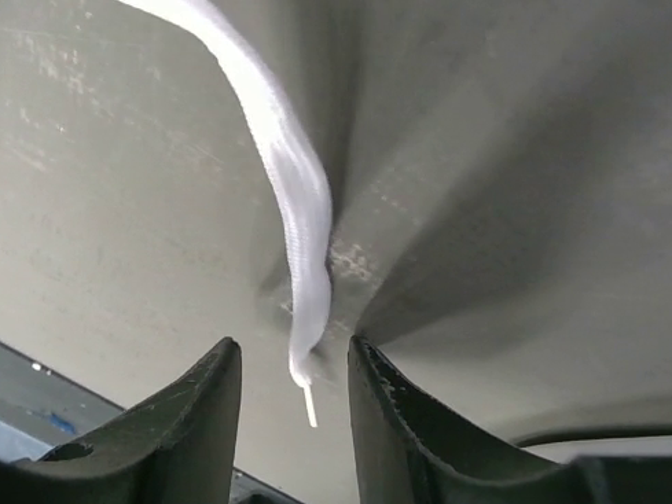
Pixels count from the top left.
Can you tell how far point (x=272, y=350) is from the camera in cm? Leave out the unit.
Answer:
17.1
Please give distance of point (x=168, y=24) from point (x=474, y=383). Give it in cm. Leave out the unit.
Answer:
11.6
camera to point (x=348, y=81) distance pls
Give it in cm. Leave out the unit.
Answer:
9.6
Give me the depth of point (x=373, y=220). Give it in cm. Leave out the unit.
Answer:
11.8
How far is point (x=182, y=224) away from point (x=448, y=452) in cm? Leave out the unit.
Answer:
9.2
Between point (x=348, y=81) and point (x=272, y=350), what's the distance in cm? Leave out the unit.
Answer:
10.0
